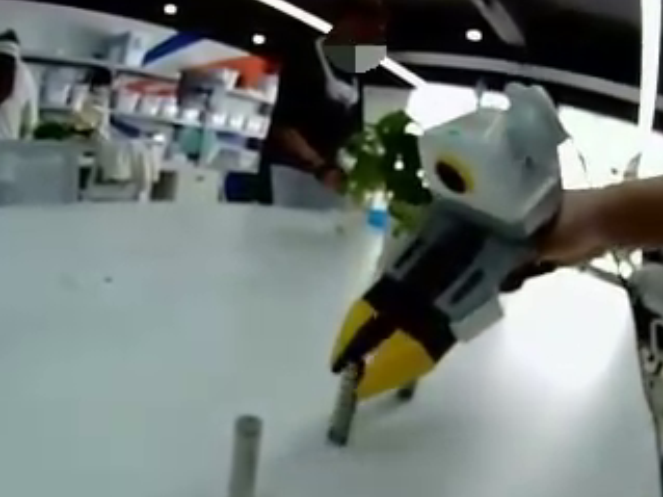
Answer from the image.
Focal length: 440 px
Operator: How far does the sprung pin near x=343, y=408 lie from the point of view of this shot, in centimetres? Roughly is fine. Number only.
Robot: 26
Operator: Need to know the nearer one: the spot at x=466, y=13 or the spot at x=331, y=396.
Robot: spot at x=331, y=396
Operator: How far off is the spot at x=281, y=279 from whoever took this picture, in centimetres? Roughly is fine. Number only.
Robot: 62
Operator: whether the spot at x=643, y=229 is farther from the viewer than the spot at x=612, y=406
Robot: No.
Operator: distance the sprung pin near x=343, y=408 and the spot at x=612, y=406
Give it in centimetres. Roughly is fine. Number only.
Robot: 34
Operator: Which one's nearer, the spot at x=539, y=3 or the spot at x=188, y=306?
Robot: spot at x=188, y=306
